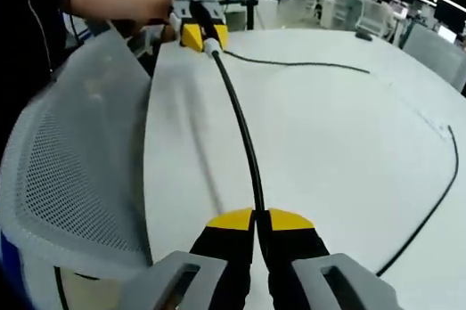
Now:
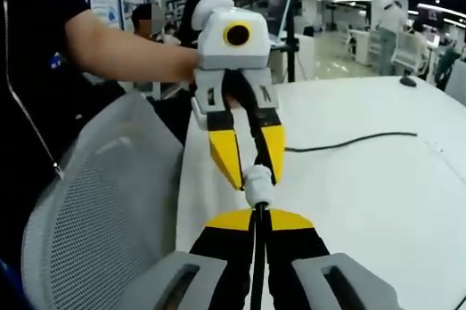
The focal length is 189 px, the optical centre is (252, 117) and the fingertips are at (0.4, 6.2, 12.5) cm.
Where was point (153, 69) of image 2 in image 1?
[135, 7]
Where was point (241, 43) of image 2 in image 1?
out of view
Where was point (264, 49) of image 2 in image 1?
out of view
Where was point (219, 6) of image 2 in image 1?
out of view
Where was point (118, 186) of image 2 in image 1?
[96, 109]
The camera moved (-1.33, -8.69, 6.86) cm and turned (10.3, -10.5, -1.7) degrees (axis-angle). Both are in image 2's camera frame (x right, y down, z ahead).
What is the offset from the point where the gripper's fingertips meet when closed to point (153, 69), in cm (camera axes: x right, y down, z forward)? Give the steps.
Same point in image 1: (135, 7)
Lens distortion: too large to triangulate
Depth ≈ 27.6 cm
Right of the camera ≈ -16.4 cm
Down from the camera ≈ -8.1 cm
Offset = (right, down, depth) - fingertips = (-16.4, -8.1, 27.6) - (0.4, 6.2, 12.5) = (-16.8, -14.3, 15.1) cm
If I closed now, would that point be between the fingertips? no
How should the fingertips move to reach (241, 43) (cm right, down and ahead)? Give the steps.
Same point in image 1: out of view, so can't triangulate
Depth ≈ 18.2 cm
Right of the camera ≈ -1.1 cm
Down from the camera ≈ -7.6 cm
Offset = (right, down, depth) - fingertips = (-1.1, -7.6, 18.2) - (0.4, 6.2, 12.5) = (-1.5, -13.8, 5.7) cm
If I closed now, would that point be between the fingertips? no
